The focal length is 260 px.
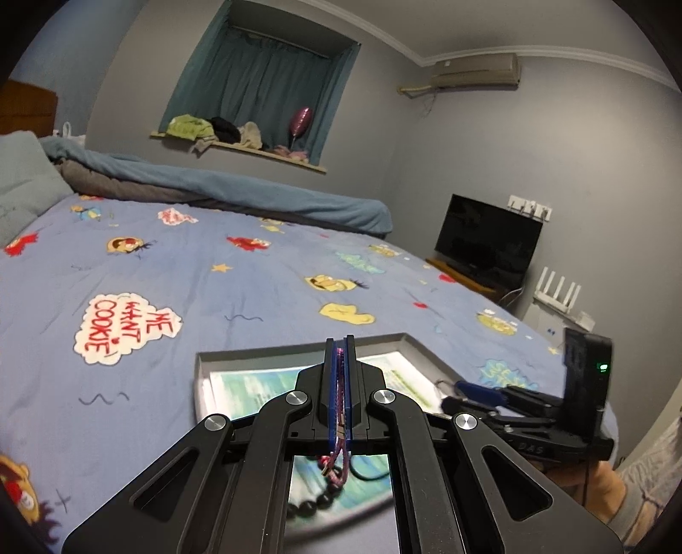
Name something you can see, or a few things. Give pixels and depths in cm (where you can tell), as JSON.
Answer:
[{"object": "pink cord bracelet", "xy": [337, 463]}, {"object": "TV", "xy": [488, 241], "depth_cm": 143.7}, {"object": "tray", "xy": [205, 356], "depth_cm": 23.1}]

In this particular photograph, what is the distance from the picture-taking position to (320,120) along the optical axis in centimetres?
213.3

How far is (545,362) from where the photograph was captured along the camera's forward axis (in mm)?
472

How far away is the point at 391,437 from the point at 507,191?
1933 millimetres

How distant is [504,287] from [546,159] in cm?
95.0

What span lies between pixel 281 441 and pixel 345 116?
2592mm

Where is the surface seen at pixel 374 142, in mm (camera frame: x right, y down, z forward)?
(322, -1397, 2348)

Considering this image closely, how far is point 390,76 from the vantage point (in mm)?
2074

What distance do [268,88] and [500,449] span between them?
3071 mm

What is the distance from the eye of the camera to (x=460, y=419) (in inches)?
2.57

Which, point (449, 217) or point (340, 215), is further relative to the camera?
point (449, 217)

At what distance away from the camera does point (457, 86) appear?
5.865 ft

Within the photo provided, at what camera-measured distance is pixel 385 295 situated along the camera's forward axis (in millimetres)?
611

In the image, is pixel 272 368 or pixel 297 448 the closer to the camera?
pixel 297 448

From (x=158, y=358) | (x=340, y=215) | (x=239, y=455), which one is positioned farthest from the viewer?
(x=340, y=215)

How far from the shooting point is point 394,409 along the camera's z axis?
0.233ft

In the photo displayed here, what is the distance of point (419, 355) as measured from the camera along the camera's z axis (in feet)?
1.18

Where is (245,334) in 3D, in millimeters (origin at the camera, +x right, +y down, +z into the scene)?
(-128, 70, 331)
